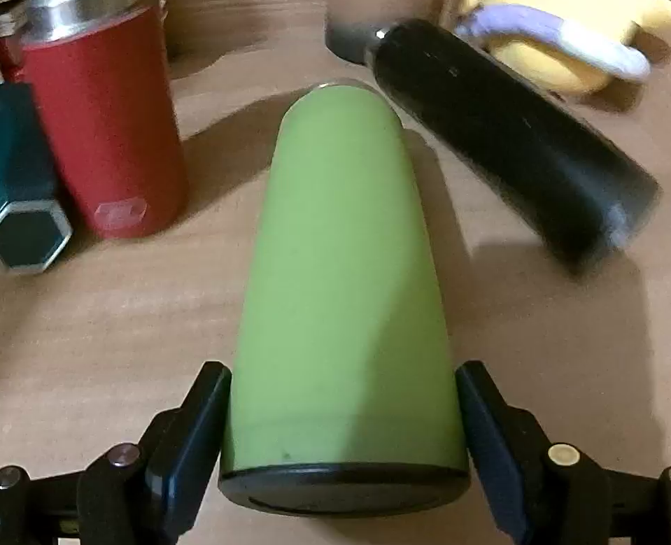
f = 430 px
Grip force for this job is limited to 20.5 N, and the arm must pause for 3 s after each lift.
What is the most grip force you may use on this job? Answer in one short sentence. I may use at most 20.5 N of grip force.
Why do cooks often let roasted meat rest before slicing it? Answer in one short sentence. Resting helps the meat keep more of its juices when it is cut.
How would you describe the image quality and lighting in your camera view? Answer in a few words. Slightly soft and grainy, with visible shadows.
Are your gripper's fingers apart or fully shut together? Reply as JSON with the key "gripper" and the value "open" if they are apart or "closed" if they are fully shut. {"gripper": "open"}
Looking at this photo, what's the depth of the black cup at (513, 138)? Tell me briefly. Close to 18.8cm.
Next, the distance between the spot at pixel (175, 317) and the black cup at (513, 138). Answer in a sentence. It comes to 17.6cm.
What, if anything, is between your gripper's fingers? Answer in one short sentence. A green cylindrical container with a dark base is between my fingers.
